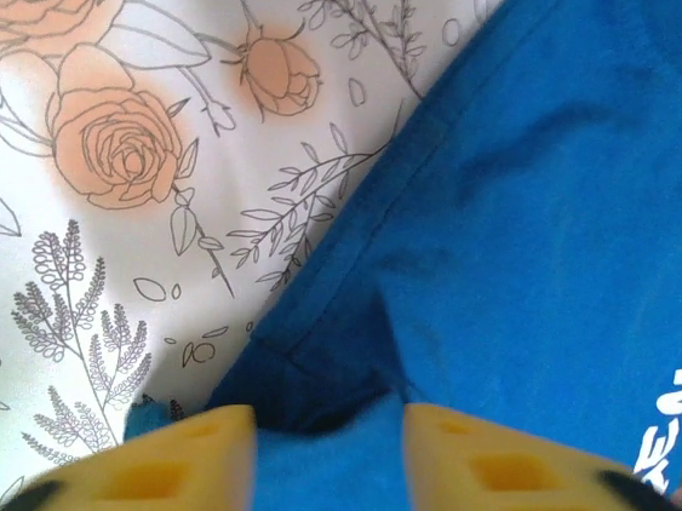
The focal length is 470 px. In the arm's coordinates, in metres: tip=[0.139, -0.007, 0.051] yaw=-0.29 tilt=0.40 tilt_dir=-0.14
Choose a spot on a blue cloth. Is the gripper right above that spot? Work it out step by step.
Blue cloth: at (505, 276)
Spot straight below the gripper: (266, 323)
Offset right in the image ≈ 0.078 m
Offset up in the image ≈ 0.000 m
Image right, in the arm's axes = (cos(yaw), sin(yaw)) = (cos(-0.29), sin(-0.29)) = (0.958, -0.286)
Image up, in the arm's axes = (-sin(yaw), cos(yaw)) = (0.286, 0.958)
Move = offset right × image right + offset up × image up = 0.078 × (0.958, -0.286) + 0.000 × (0.286, 0.958) = (0.075, -0.022) m
Goal = tip + move = (0.139, -0.007) + (0.075, -0.022) = (0.214, -0.029) m
Distance to move = √(0.075² + (-0.022)²) = 0.078 m
Lined up (within 0.02 m)? 0.078 ≥ 0.02, so no
